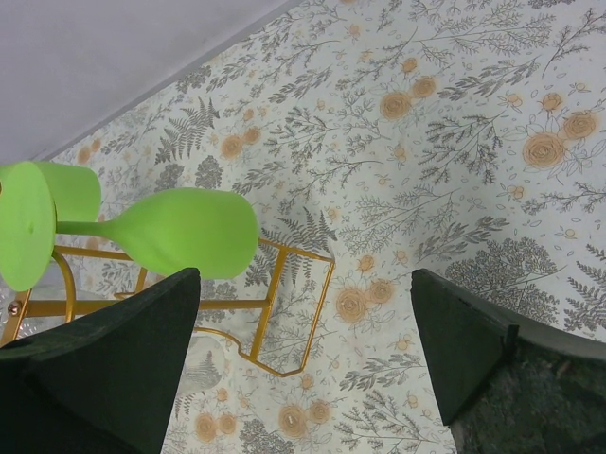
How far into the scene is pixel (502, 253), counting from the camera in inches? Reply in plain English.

Depth: 15.9 inches.

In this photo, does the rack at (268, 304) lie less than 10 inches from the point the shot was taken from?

no

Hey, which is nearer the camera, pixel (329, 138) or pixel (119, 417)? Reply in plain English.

Pixel (119, 417).

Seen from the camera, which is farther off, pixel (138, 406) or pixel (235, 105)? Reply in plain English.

Pixel (235, 105) is further away.

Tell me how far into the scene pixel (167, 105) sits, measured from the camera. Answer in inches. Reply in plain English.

The camera is 26.7 inches from pixel (167, 105).

